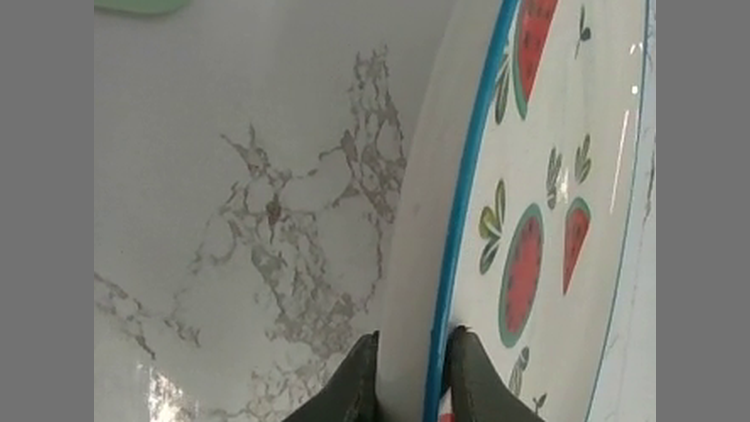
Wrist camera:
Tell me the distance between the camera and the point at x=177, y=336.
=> 17.6 centimeters
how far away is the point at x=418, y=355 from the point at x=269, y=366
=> 9.9 centimeters
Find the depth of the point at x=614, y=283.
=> 27.0 centimeters
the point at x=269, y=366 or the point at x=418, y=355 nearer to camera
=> the point at x=418, y=355
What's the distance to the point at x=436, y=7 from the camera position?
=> 20.9 centimeters
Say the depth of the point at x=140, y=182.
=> 16.6 centimeters
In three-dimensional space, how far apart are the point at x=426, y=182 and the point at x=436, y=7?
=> 11.6 centimeters
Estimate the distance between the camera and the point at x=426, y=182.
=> 10.9 centimeters
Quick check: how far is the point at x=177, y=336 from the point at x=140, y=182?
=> 4.1 centimeters
